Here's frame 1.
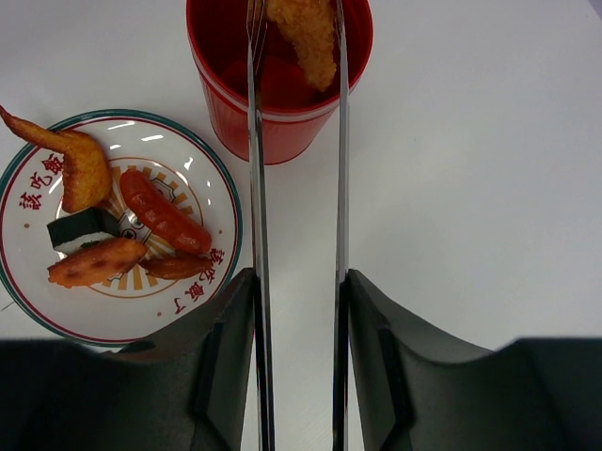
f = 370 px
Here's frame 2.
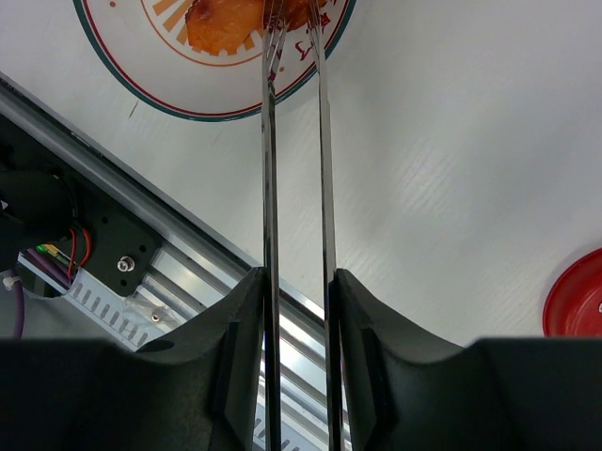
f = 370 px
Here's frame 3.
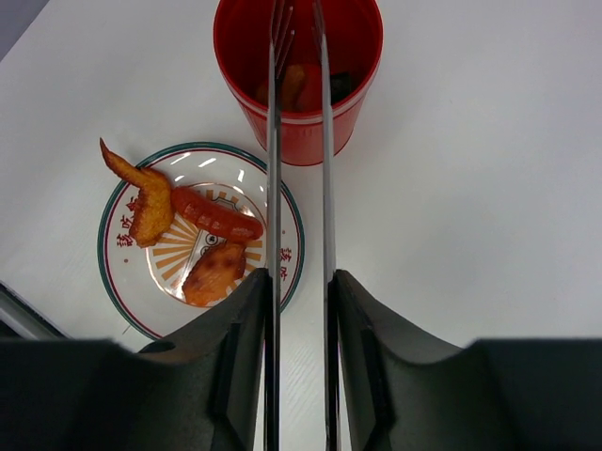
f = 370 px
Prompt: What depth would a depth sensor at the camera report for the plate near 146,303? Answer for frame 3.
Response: It's about 0.359 m away.

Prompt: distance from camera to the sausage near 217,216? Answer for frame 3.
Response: Close to 0.344 m.

